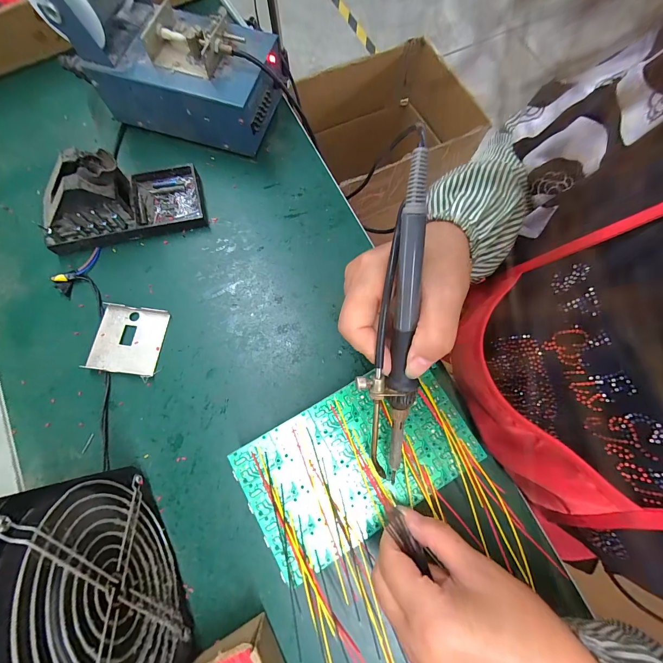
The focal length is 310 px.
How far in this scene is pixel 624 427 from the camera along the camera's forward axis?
192 mm

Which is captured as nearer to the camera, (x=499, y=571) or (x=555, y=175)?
(x=499, y=571)

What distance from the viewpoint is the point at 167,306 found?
0.334 metres

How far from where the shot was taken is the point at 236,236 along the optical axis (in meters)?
0.362

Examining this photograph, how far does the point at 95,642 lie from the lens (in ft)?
0.570

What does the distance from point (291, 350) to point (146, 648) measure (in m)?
0.235

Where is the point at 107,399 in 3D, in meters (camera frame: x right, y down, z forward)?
(-0.219, 0.067, 0.306)

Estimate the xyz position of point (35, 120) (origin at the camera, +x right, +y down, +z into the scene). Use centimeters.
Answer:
(-38.3, -27.4, 40.6)

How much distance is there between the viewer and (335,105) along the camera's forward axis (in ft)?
2.549

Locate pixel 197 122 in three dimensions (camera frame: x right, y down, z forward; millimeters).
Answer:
(-156, -243, 365)

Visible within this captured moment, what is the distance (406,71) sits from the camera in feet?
2.464

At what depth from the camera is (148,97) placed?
35.4cm

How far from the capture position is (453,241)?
0.681 feet

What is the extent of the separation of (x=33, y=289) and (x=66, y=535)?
281mm

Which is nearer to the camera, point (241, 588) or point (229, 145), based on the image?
point (241, 588)

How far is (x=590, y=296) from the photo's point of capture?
199 mm

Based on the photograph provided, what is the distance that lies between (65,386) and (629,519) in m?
0.457

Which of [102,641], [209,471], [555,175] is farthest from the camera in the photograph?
[209,471]

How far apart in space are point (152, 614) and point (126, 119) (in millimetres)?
518

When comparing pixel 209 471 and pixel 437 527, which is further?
pixel 209 471

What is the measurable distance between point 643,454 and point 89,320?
46.5 centimetres

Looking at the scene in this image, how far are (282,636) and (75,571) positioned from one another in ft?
0.580

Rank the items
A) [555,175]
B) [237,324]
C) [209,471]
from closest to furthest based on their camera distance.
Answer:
[555,175], [209,471], [237,324]
